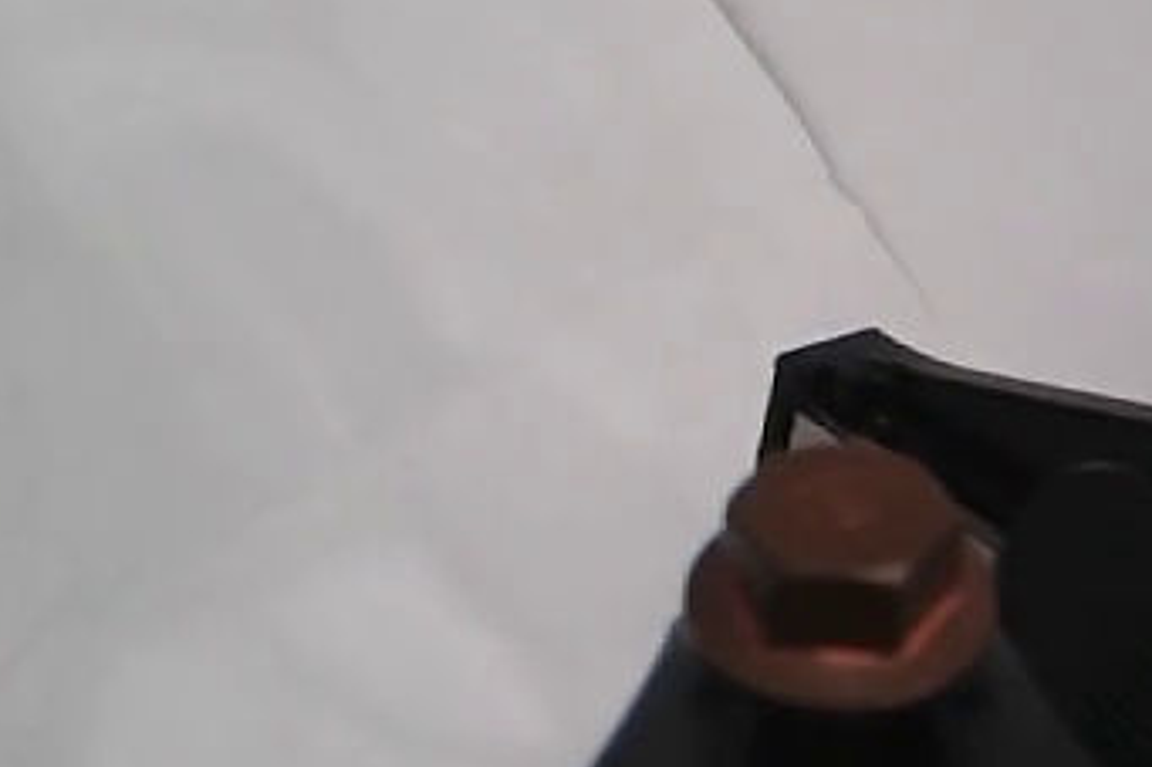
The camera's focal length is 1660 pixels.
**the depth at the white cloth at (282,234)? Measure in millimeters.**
Approx. 489 mm.

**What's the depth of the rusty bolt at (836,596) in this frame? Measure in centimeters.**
Approx. 9.9 cm.

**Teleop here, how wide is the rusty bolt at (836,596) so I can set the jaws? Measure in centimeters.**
Approx. 1.9 cm.

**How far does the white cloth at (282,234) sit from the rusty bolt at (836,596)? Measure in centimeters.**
Approx. 42.1 cm.

